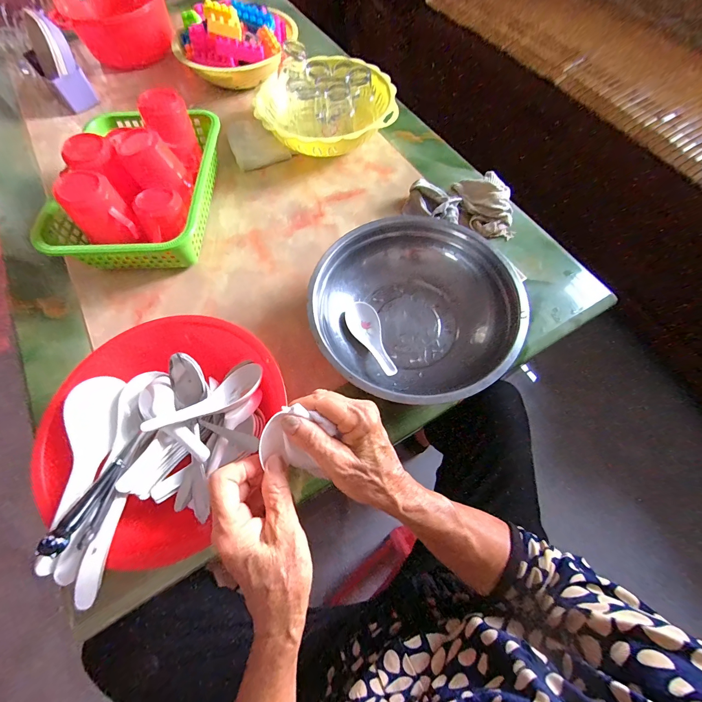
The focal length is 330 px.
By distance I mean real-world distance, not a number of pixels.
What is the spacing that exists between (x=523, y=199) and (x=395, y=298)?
2.804ft

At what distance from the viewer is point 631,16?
0.855 m

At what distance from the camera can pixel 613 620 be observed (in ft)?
0.741

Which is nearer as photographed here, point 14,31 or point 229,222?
point 229,222

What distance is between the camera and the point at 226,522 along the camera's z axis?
0.728 feet

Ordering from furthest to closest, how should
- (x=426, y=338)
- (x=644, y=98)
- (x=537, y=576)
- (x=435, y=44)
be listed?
(x=435, y=44) > (x=644, y=98) > (x=426, y=338) > (x=537, y=576)

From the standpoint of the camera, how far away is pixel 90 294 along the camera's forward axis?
1.640 ft

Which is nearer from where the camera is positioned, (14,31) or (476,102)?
(14,31)

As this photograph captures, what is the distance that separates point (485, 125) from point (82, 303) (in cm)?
118.2

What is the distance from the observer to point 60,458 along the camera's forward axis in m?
0.331

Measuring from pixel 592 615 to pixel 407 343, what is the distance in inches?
12.33

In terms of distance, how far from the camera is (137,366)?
0.387m

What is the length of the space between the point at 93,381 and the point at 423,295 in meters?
0.426

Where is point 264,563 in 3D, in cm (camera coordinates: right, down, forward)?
(-5.8, 14.2, 22.0)

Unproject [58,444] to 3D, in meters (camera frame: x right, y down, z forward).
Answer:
(-0.299, 0.096, 0.334)

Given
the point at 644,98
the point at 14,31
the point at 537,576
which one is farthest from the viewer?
the point at 644,98

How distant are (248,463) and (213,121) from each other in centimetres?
55.8

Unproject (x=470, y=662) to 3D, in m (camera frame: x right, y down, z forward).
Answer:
(0.091, 0.235, 0.247)

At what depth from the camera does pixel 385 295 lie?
0.481 meters

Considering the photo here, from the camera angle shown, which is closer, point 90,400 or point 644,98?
point 90,400

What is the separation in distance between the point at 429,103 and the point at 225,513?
140.2 centimetres

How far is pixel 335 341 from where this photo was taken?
1.381 feet

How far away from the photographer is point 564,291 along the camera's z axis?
493 mm
